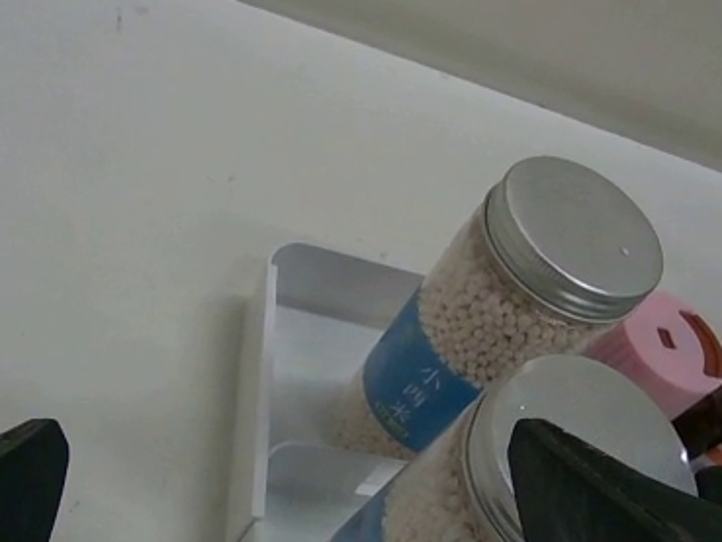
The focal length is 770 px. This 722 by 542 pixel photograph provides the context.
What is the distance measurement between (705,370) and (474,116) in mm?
301

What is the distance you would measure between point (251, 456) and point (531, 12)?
41.9 centimetres

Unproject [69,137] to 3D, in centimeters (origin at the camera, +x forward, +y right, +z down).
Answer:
(39.0, -15.0, -6.8)

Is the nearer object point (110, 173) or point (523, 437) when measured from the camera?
point (523, 437)

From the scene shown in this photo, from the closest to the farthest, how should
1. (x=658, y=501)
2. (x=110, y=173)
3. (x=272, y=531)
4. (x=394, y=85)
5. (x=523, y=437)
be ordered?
1. (x=658, y=501)
2. (x=523, y=437)
3. (x=272, y=531)
4. (x=110, y=173)
5. (x=394, y=85)

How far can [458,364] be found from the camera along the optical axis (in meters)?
0.26

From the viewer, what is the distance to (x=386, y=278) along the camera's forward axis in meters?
0.36

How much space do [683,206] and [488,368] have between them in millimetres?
390

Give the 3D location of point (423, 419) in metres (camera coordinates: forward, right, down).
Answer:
(0.283, 0.023, 0.056)

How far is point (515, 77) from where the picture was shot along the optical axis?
23.81 inches

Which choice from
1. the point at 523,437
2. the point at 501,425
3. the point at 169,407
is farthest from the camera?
the point at 169,407

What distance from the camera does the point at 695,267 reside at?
0.54 m

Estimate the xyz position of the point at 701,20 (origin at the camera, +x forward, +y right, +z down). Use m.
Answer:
(0.574, 0.239, -0.175)

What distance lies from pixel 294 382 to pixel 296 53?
25.7cm

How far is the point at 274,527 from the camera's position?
293 mm

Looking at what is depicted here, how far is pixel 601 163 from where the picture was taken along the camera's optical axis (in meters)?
0.58

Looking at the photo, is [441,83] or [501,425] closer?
[501,425]

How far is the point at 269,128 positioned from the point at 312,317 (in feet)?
0.45

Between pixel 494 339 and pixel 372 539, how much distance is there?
0.07 m

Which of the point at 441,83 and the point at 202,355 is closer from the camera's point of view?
the point at 202,355

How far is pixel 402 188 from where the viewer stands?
0.47 metres

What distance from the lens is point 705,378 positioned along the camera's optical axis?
0.29 m

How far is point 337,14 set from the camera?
0.57 metres
